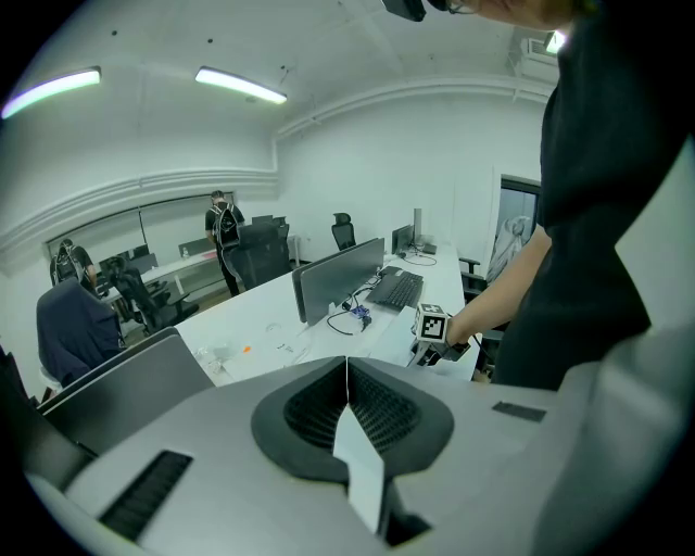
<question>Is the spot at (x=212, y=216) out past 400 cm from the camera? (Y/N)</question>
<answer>N</answer>
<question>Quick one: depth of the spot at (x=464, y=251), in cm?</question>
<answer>200.0</answer>
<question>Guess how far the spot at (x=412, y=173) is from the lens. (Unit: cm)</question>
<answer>205.0</answer>
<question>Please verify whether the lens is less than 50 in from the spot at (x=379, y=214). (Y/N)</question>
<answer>N</answer>
